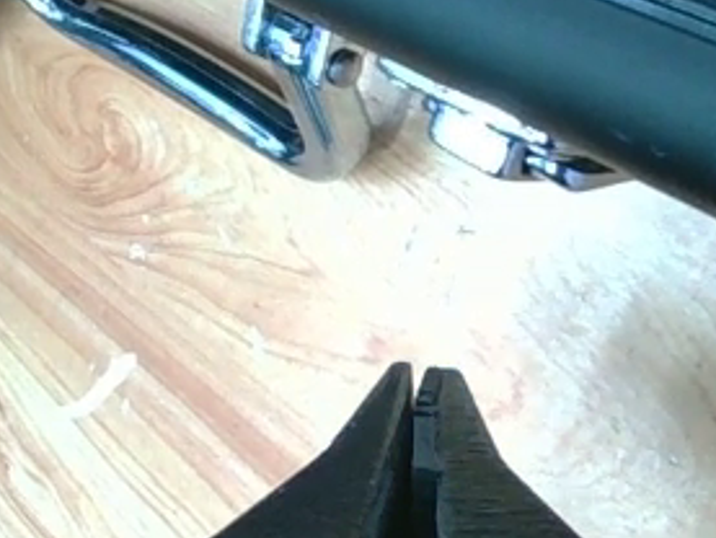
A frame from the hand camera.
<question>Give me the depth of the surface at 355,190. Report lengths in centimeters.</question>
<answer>20.0 cm.</answer>
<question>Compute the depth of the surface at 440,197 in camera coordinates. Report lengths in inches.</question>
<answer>7.4 in.</answer>
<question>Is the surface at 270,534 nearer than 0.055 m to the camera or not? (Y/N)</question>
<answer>N.</answer>
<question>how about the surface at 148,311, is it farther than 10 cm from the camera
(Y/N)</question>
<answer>Y.</answer>
